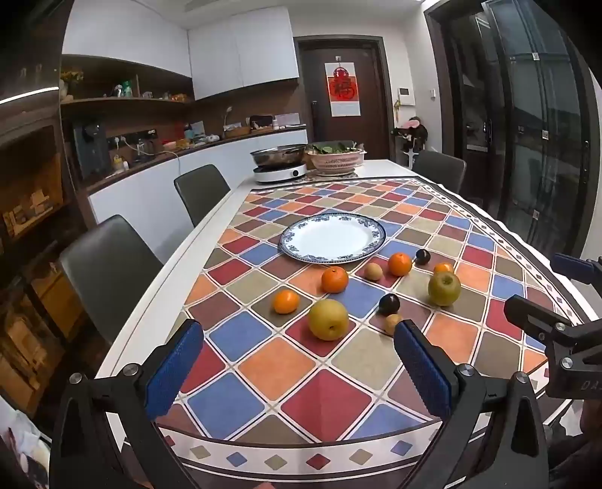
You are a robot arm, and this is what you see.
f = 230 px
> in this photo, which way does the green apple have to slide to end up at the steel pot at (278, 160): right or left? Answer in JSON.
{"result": "left"}
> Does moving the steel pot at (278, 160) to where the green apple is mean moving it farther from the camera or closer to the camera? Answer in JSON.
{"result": "closer"}
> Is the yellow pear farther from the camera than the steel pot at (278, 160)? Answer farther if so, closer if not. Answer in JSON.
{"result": "closer"}
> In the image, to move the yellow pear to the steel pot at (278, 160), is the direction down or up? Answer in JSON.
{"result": "up"}
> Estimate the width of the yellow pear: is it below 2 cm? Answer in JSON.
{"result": false}
